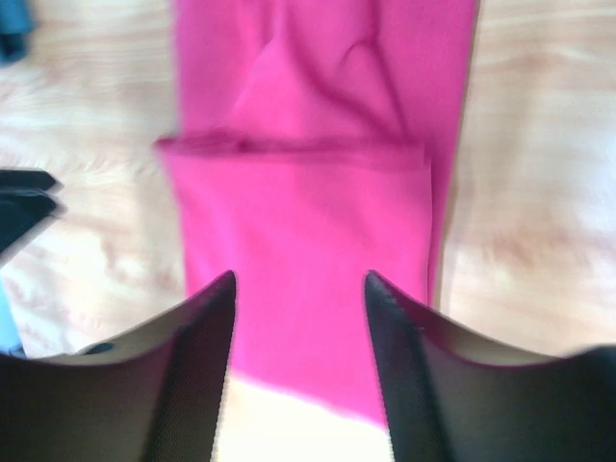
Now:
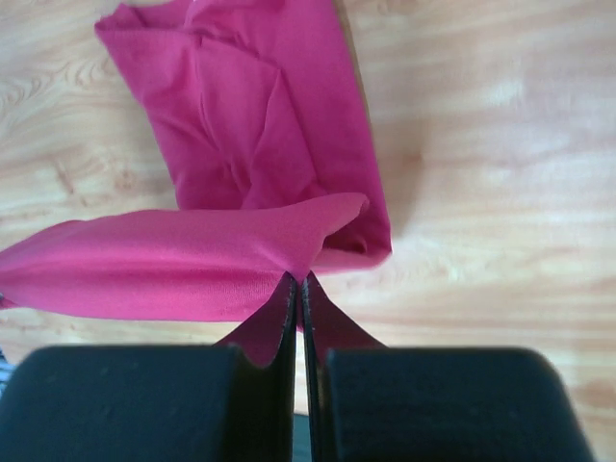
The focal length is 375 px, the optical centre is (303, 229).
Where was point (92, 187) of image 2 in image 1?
[133, 269]
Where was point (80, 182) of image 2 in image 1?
[121, 260]
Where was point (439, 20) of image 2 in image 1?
[554, 296]
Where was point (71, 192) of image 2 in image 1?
[111, 264]
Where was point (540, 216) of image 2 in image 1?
out of view
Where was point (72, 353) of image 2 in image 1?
on the gripper
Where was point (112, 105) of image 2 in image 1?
[167, 211]
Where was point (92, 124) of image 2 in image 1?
[144, 219]
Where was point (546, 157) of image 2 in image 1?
out of view
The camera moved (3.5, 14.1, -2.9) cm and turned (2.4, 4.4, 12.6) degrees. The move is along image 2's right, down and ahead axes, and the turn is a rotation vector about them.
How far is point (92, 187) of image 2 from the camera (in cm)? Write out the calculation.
In image 1: (133, 269)
Lens distortion: small
Corrected for the turn = (133, 269) rotated by (-2.4, -4.4, -12.6) degrees = (111, 328)
Parallax in y = 328 − 187 = 141 px
Pixels from centre = 328 − 229 = 99 px
Depth = (focal length × move down − pixels from centre × move ahead) ÷ parallax = (375 × 14.1 − 99 × (-2.9)) ÷ 141 = (5287.5 − (-287.1)) ÷ 141 = 5574.6 ÷ 141 = 39.5 cm
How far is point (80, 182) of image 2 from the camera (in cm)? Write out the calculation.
In image 1: (121, 260)
Lens distortion: small
Corrected for the turn = (121, 260) rotated by (-2.4, -4.4, -12.6) degrees = (96, 322)
Parallax in y = 322 − 182 = 140 px
Pixels from centre = 322 − 229 = 93 px
Depth = (focal length × move down − pixels from centre × move ahead) ÷ parallax = (375 × 14.1 − 93 × (-2.9)) ÷ 140 = (5287.5 − (-269.7)) ÷ 140 = 5557.2 ÷ 140 = 39.7 cm
